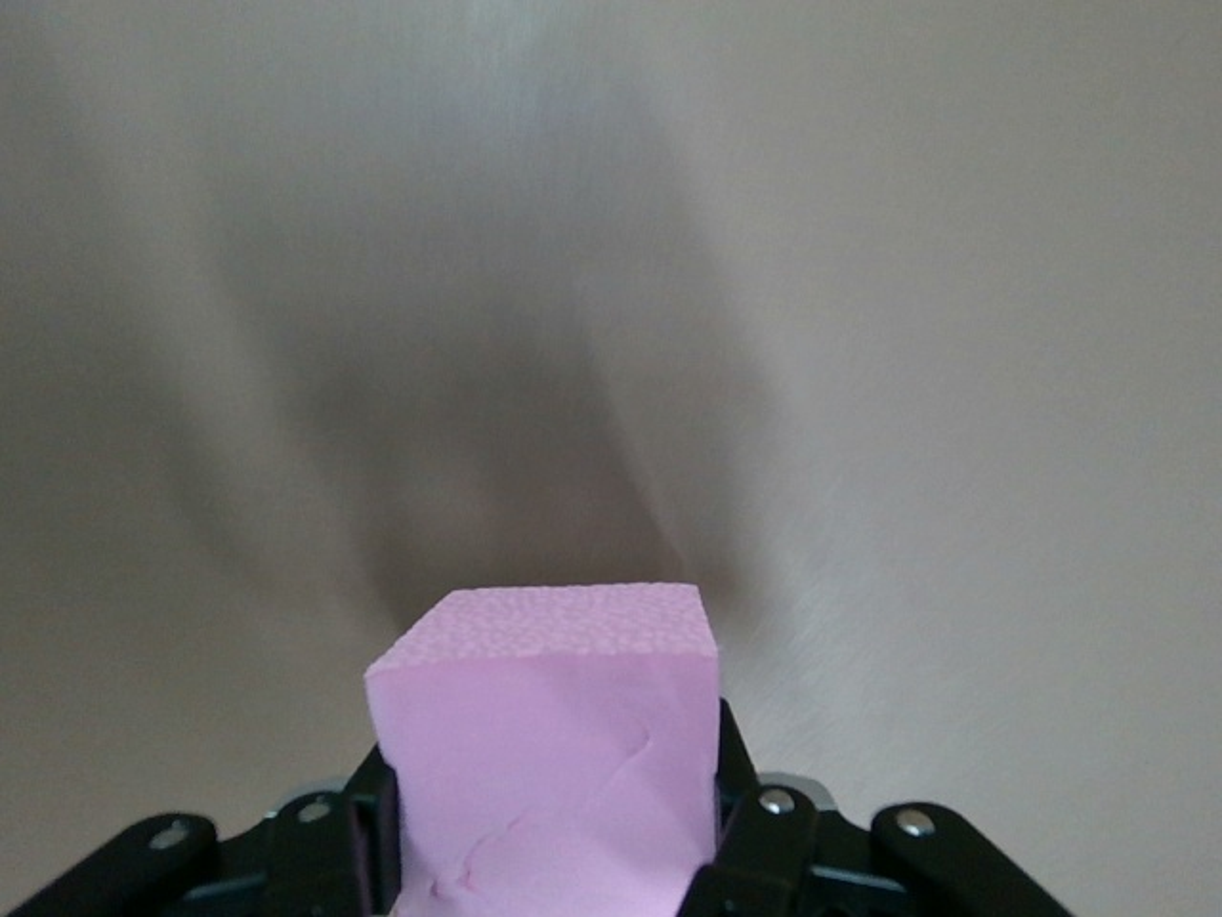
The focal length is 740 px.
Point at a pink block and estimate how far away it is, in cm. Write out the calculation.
Location: (545, 717)
Opposite edges: (382, 750), (716, 750)
Apparent size = 716 - 382 = 334 px
True size ~ 5.7 cm
Distance = focal length * true size / apparent size = 740 * 5.7 / 334 = 12.6 cm
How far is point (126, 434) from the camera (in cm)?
19.9
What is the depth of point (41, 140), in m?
0.20
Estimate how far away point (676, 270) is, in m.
0.20
